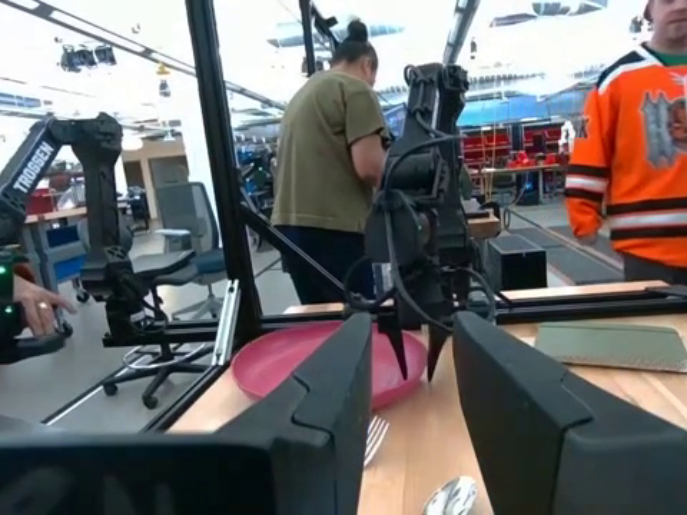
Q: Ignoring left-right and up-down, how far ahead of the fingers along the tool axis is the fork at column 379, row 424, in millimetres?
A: The fork at column 379, row 424: 298 millimetres.
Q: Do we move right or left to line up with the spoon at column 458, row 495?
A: Hmm, right.
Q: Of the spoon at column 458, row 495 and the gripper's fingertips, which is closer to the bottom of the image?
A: The spoon at column 458, row 495 is closer to the bottom edge than the gripper's fingertips.
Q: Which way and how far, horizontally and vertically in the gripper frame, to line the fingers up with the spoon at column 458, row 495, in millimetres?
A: You'd move 52 millimetres to the right and 240 millimetres down.
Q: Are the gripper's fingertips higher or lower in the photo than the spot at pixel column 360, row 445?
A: The gripper's fingertips are higher in the photo.
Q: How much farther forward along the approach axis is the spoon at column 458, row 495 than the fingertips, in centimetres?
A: The spoon at column 458, row 495 is 17 centimetres ahead.
